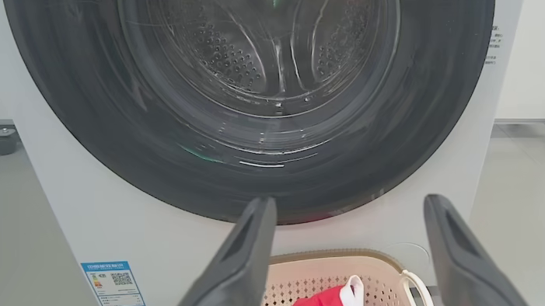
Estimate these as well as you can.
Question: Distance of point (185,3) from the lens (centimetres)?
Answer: about 46.9 cm

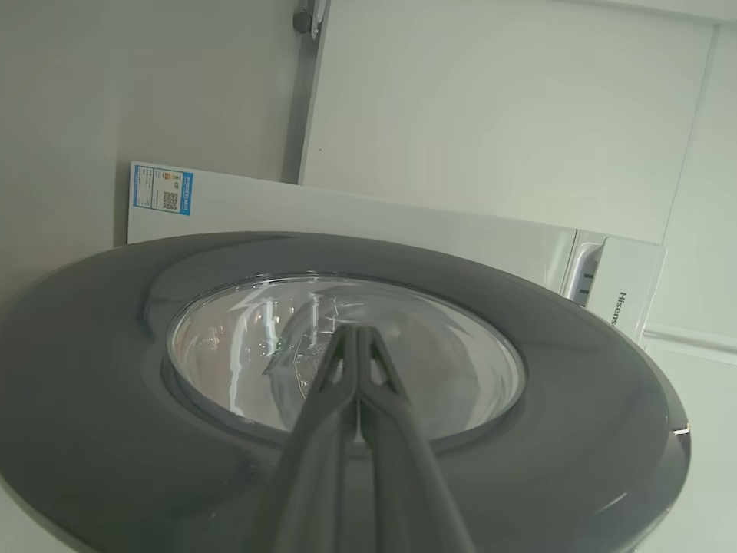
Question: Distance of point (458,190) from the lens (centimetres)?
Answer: about 99.0 cm

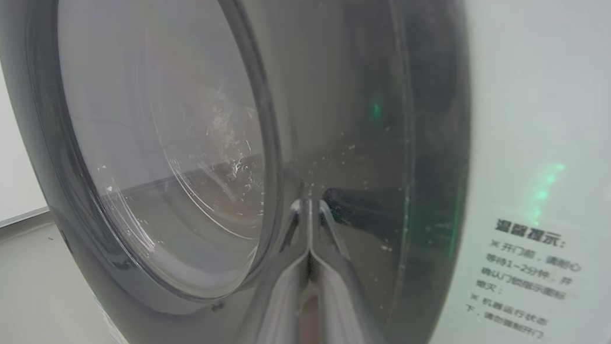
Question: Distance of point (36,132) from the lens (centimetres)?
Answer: about 31.2 cm

